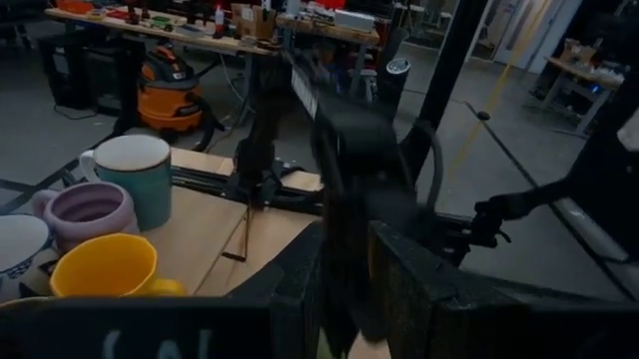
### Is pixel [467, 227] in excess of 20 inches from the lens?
Yes

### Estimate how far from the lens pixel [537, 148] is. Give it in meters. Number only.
3.99

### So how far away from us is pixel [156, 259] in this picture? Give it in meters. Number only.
0.33

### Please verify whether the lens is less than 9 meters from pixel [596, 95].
Yes

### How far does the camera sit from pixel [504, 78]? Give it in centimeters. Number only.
537

